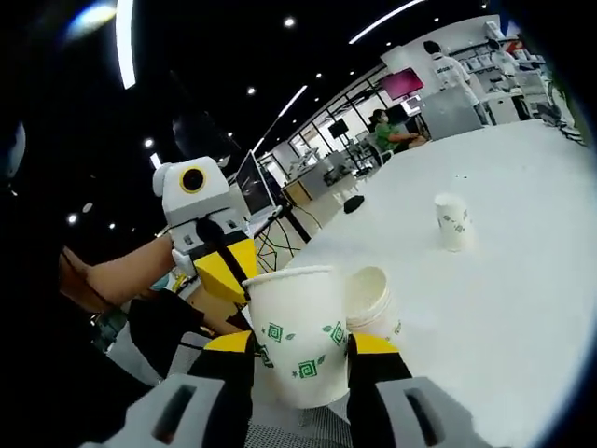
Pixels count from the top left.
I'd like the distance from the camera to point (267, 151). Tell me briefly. The camera sees point (267, 151) at a depth of 534.0cm.
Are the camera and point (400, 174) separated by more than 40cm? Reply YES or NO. YES
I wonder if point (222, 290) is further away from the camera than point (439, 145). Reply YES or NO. NO
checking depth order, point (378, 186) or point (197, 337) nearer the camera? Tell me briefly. For point (378, 186) versus point (197, 337), closer to the camera is point (197, 337).
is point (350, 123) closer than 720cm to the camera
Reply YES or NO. YES
